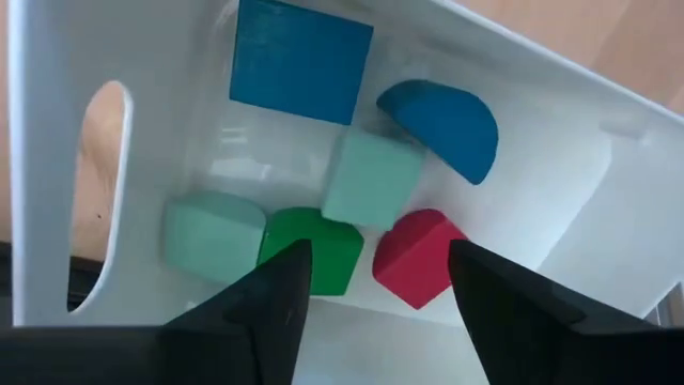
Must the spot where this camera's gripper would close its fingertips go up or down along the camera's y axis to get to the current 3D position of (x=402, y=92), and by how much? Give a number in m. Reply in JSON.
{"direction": "up", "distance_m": 0.056}

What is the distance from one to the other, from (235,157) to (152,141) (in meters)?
0.04

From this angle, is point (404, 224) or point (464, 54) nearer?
point (464, 54)

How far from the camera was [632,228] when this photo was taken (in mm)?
144

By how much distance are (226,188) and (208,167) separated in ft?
0.04

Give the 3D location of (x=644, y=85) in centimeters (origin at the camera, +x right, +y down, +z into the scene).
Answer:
(12.8, -4.7, 14.6)

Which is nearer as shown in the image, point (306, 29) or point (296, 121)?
point (306, 29)

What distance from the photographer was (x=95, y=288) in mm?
91

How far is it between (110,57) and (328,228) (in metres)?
0.09

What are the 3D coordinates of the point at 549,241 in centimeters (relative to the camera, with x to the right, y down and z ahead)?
(10.6, 2.3, 17.7)

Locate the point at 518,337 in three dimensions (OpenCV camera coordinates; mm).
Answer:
(34, 28, 67)

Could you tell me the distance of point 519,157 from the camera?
154 millimetres

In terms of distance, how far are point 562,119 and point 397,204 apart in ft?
0.27

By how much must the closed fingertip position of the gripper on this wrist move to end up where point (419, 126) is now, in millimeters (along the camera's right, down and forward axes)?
(14, -41, 2)

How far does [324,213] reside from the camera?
0.434 ft

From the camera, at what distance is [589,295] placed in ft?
0.50

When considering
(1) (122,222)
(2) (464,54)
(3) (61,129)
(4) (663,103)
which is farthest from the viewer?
(4) (663,103)

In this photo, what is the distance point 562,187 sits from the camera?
0.16 metres

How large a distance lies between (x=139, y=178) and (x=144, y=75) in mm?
29

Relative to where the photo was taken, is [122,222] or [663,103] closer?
[122,222]

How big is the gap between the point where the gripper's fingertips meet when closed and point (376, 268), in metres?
0.04

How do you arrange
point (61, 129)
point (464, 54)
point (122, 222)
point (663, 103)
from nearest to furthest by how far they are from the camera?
point (61, 129)
point (122, 222)
point (464, 54)
point (663, 103)

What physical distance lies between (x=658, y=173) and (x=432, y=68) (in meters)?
0.10

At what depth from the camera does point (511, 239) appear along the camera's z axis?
0.17 metres

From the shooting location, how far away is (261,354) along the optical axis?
0.06 metres

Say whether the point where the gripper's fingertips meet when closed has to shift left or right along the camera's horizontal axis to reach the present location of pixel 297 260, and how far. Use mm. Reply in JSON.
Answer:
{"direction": "left", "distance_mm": 22}

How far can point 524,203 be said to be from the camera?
0.543 feet
